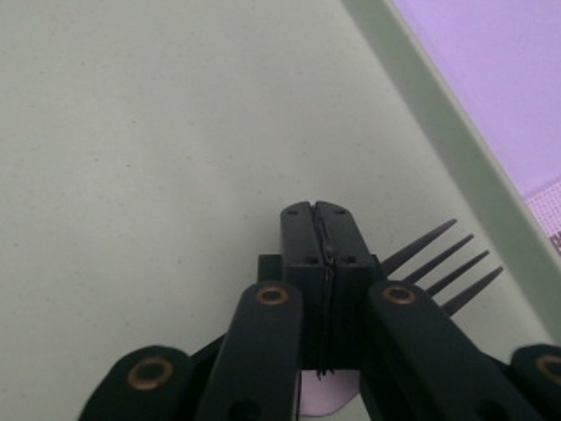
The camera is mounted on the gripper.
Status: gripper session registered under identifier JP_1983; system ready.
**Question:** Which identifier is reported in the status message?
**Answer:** The reported identifier is JP_1983.

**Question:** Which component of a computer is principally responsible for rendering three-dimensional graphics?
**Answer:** The graphics processing unit.

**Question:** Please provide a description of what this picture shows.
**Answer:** A black mechanical gripper with closed jaws is positioned above a fork on a pale surface with a raised edge, beyond which a purple area is visible.

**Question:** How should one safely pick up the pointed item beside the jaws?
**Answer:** By the handle, avoiding the tips.

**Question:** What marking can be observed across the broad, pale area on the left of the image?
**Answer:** Small, scattered dark specks.

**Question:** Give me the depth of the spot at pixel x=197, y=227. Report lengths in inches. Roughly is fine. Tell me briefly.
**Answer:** Close to 5 in.

